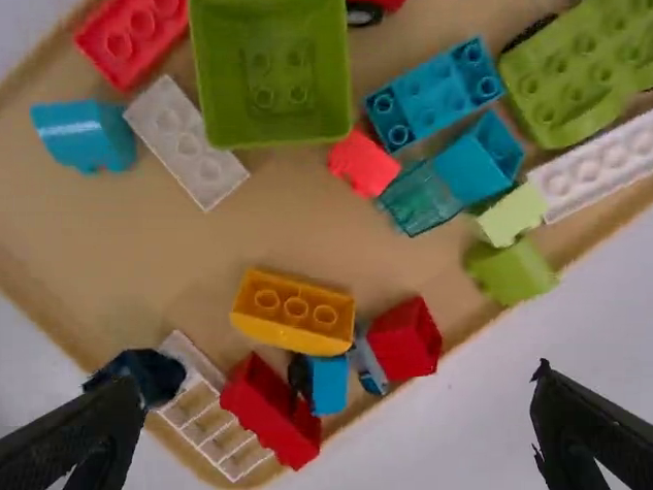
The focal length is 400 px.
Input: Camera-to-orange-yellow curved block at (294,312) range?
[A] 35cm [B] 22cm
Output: B
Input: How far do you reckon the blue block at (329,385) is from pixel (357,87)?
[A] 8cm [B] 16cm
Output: B
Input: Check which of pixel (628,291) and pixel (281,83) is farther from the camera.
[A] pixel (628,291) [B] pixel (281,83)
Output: A
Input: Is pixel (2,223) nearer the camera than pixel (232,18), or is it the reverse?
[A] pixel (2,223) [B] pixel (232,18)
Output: B
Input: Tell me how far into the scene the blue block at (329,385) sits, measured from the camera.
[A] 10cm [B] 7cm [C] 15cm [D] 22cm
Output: D
